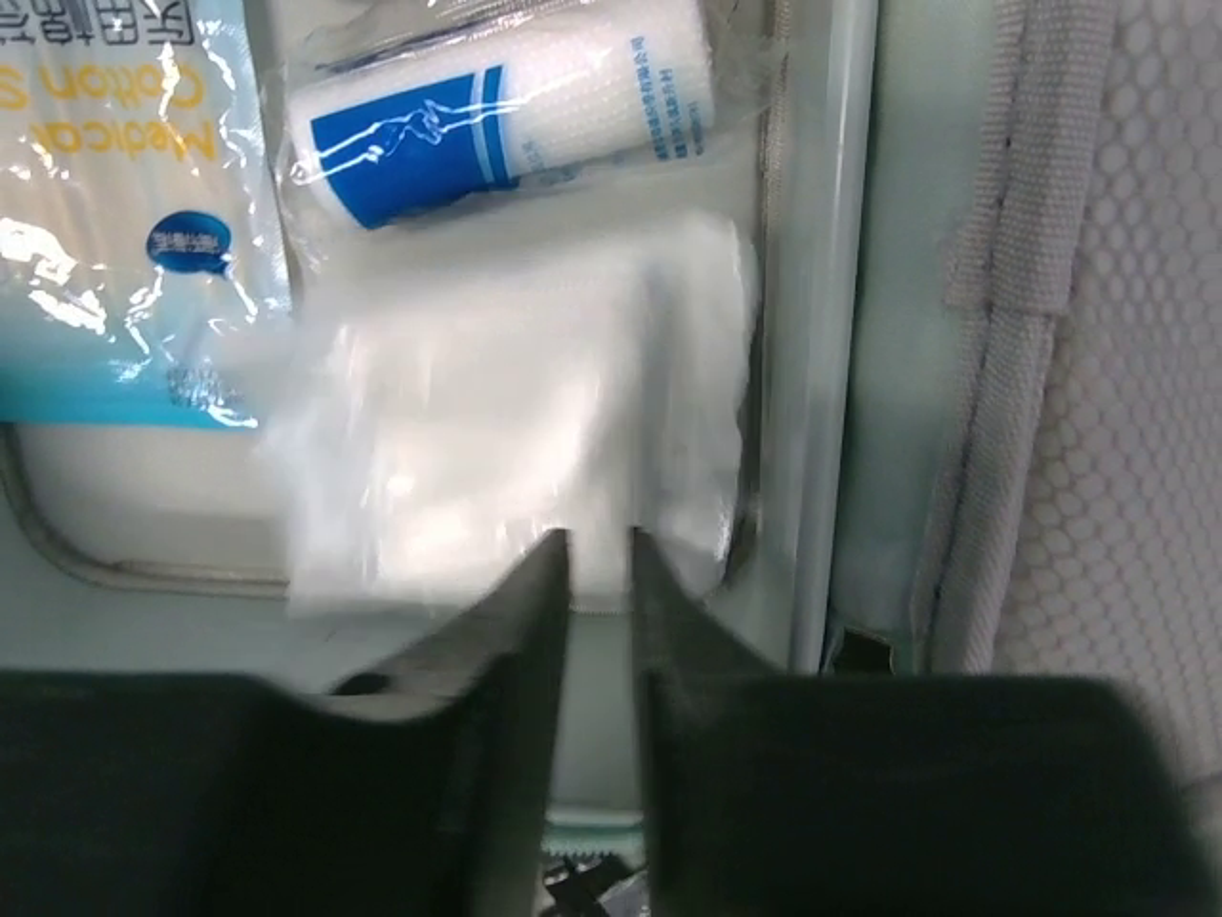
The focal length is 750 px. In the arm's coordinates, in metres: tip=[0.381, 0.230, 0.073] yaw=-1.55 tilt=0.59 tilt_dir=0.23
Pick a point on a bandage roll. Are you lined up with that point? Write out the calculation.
Bandage roll: at (506, 115)
Spot straight below the gripper: (614, 512)
Error right in the image ≈ -0.019 m
Error up in the image ≈ 0.081 m
Image right, in the arm's axes = (cos(yaw), sin(yaw)) = (cos(-1.55), sin(-1.55)) = (0.021, -1.000)
Image up, in the arm's axes = (-sin(yaw), cos(yaw)) = (1.000, 0.021)
Move = error right × image right + error up × image up = -0.019 × (0.021, -1.000) + 0.081 × (1.000, 0.021) = (0.081, 0.021) m
Target = tip + move = (0.381, 0.230) + (0.081, 0.021) = (0.462, 0.251) m
Length of the move = √(0.081² + 0.021²) = 0.084 m
Lined up (within 0.02 m)? 0.084 ≥ 0.02, so no
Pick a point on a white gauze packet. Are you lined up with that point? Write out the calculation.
White gauze packet: at (516, 440)
Spot straight below the gripper: (614, 512)
Error right in the image ≈ -0.023 m
Error up in the image ≈ 0.015 m
Image right, in the arm's axes = (cos(yaw), sin(yaw)) = (cos(-1.55), sin(-1.55)) = (0.021, -1.000)
Image up, in the arm's axes = (-sin(yaw), cos(yaw)) = (1.000, 0.021)
Move = error right × image right + error up × image up = -0.023 × (0.021, -1.000) + 0.015 × (1.000, 0.021) = (0.015, 0.023) m
Target = tip + move = (0.381, 0.230) + (0.015, 0.023) = (0.396, 0.253) m
Length of the move = √(0.015² + 0.023²) = 0.027 m
Lined up (within 0.02 m)? 0.027 ≥ 0.02, so no
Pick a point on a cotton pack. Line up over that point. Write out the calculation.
Cotton pack: at (117, 213)
Spot straight below the gripper: (614, 512)
Error right in the image ≈ -0.120 m
Error up in the image ≈ 0.065 m
Image right, in the arm's axes = (cos(yaw), sin(yaw)) = (cos(-1.55), sin(-1.55)) = (0.021, -1.000)
Image up, in the arm's axes = (-sin(yaw), cos(yaw)) = (1.000, 0.021)
Move = error right × image right + error up × image up = -0.120 × (0.021, -1.000) + 0.065 × (1.000, 0.021) = (0.062, 0.121) m
Target = tip + move = (0.381, 0.230) + (0.062, 0.121) = (0.443, 0.351) m
Length of the move = √(0.062² + 0.121²) = 0.136 m
Already lined up (within 0.02 m)? 0.136 ≥ 0.02, so no
